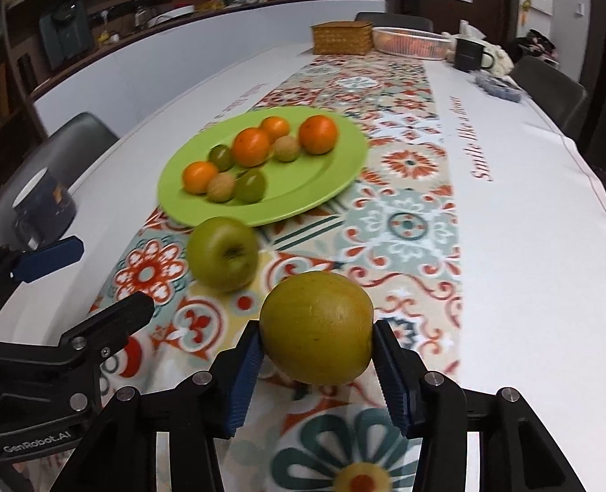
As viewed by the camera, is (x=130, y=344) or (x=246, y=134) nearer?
(x=130, y=344)

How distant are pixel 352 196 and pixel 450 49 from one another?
0.786 meters

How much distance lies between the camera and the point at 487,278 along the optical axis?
0.547 ft

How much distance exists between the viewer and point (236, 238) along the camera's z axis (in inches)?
6.44

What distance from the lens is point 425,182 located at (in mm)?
239

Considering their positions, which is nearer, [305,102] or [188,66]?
[305,102]

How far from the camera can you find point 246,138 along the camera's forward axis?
0.823 feet

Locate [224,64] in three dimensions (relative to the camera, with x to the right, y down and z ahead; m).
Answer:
(-0.488, -1.102, 1.337)

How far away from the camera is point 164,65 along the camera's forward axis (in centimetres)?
95.3

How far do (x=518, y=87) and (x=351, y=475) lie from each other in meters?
0.737

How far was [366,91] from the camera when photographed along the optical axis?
0.411 m

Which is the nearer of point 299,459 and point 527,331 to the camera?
point 299,459

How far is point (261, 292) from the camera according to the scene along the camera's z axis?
185 millimetres

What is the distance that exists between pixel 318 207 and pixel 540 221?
22.5 cm

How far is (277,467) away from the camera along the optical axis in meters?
0.110

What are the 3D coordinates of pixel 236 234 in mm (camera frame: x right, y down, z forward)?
(-41, -7, 164)

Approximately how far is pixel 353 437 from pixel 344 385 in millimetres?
32
